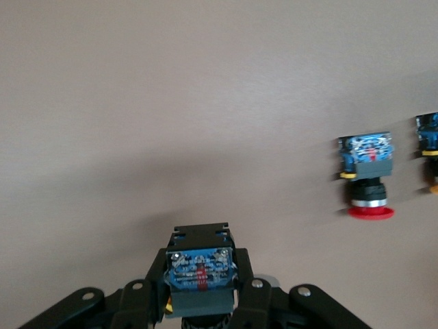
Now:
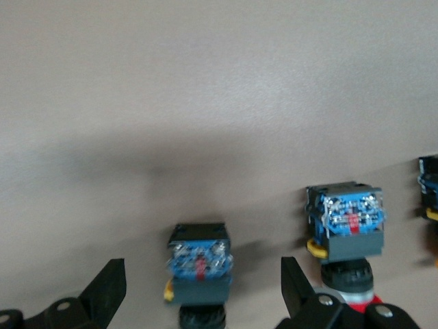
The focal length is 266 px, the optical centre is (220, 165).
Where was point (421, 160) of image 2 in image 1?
[417, 118]
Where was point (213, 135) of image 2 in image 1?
[278, 103]
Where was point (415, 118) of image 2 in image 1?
[412, 89]
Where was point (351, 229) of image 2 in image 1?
[370, 157]
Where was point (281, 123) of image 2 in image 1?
[322, 94]
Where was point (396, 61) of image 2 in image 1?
[398, 52]
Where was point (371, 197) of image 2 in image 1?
[383, 138]
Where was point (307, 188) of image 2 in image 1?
[340, 138]
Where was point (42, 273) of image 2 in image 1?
[164, 197]
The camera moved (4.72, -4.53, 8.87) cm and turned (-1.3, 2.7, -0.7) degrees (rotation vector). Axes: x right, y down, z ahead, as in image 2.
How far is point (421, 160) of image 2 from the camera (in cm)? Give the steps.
Match in image 1: (417, 118)
Lens distortion: small
With the camera's turn undone = (417, 118) rotated by (1.3, -2.7, 0.7) degrees = (400, 116)
Shift in y = 116 - 160 = -44 px
Pixels from centre = 116 - 165 = -49 px
Depth = (focal length * move down - pixels from centre * move ahead) / shift = (266 * (-4.53) - (-49) * 8.87) / (-44) = (-1204.98 - (-434.63)) / (-44) = -770.35 / (-44) = 17.5 cm
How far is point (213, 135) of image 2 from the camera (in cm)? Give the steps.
Match in image 1: (278, 103)
Lens distortion: small
With the camera's turn undone = (278, 103) rotated by (1.3, -2.7, 0.7) degrees = (266, 98)
Shift in x = 266 - 213 = 53 px
Pixels from centre = 266 - 220 = 46 px
Depth = (focal length * move right - pixels from centre * move ahead) / shift = (266 * 4.72 - 46 * 8.87) / 53 = (1255.52 - 408.02) / 53 = 847.5 / 53 = 16.0 cm
